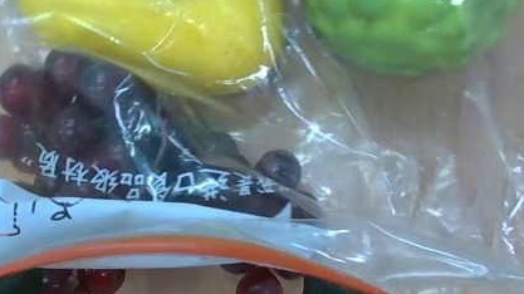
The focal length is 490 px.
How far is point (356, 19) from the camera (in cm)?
18.0
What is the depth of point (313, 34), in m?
0.20
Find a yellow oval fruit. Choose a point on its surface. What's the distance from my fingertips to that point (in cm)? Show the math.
Where the fingertips would meet: at (169, 278), depth: about 14.9 cm
Yellow oval fruit: at (196, 21), depth: about 17.7 cm
Ahead = object depth - fingertip depth = 17.7 - 14.9 = 2.8 cm
Right of the fingertips: about 0.8 cm
Down from the fingertips: about -8.9 cm
Total distance = sqrt(ahead^2 + right^2 + down^2) = sqrt(2.8^2 + 0.8^2 + (-8.9)^2) = 9.4 cm
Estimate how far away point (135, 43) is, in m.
0.18
